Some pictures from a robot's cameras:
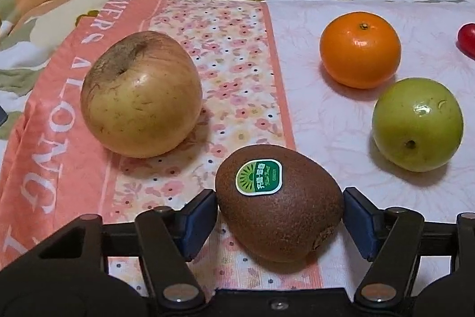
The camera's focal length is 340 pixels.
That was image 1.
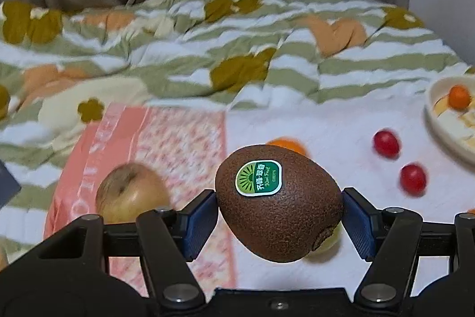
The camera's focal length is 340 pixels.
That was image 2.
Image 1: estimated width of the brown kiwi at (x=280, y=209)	0.057 m
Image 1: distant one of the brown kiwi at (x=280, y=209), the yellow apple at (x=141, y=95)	the yellow apple
